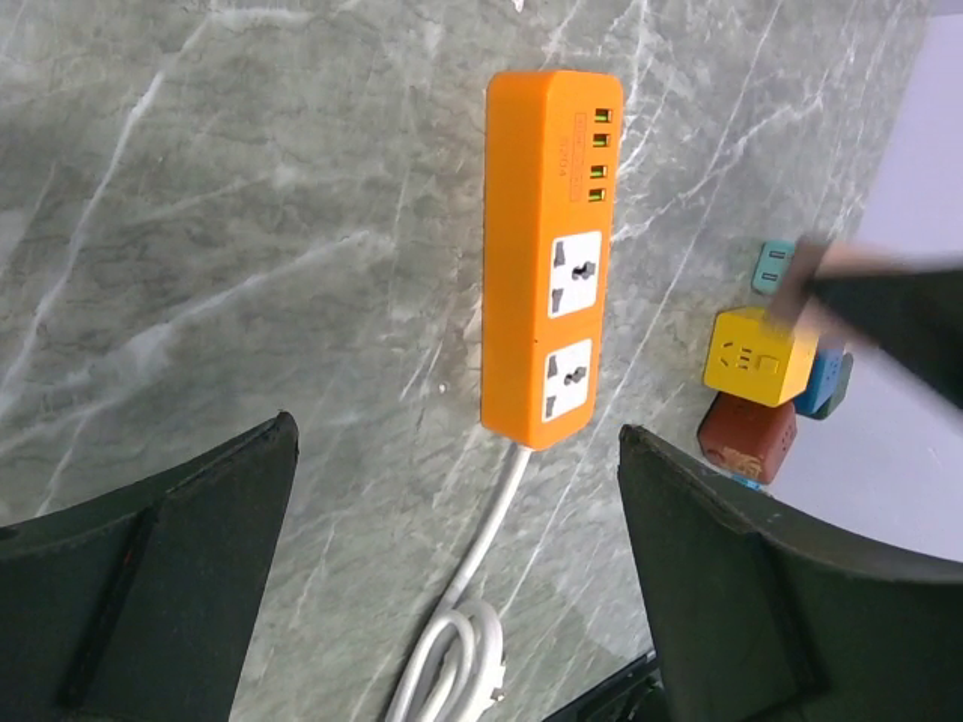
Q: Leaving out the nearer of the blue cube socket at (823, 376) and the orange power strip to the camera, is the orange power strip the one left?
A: no
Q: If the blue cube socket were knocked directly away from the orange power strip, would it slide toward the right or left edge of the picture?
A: right
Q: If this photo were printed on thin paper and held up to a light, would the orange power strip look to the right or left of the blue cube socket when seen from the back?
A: right
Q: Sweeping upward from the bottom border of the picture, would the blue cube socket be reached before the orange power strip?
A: yes
